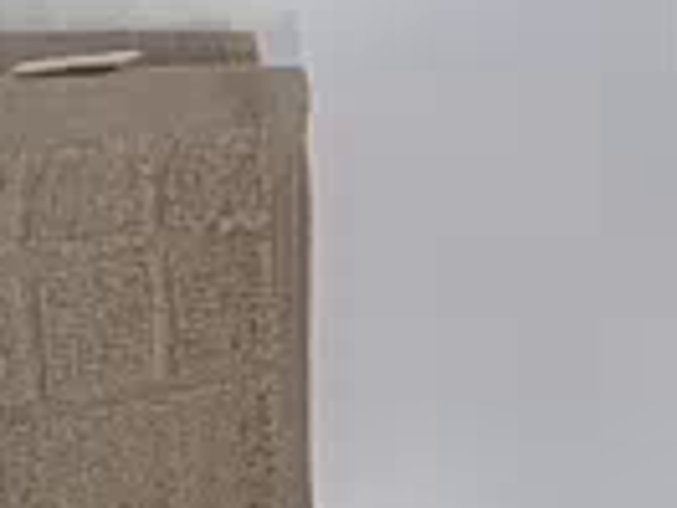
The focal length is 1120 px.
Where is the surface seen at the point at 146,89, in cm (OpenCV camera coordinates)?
(-4.2, -3.6, 24.7)

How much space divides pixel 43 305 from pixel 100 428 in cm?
3.1

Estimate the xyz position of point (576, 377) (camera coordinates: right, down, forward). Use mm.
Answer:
(74, 38, 344)

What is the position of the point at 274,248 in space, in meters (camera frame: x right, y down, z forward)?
(-0.015, -0.001, 0.269)

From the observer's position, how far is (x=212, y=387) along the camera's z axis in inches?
10.35

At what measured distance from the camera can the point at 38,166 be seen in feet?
0.771

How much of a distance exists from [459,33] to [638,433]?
147 millimetres

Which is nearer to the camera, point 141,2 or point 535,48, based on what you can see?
point 141,2

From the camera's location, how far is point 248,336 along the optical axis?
26.7cm

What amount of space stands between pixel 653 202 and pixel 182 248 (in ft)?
0.572

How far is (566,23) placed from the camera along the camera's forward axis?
0.332 meters

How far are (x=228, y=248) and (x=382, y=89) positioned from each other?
2.53 inches

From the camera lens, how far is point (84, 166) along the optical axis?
0.241m

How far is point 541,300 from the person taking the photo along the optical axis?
1.093 ft

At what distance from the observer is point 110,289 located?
247 mm

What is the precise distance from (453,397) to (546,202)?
66mm

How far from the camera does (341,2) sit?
0.285 metres

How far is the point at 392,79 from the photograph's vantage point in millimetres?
296

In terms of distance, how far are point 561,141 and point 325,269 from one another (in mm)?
93

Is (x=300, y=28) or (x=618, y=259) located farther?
(x=618, y=259)

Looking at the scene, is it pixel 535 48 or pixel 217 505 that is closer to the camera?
pixel 217 505
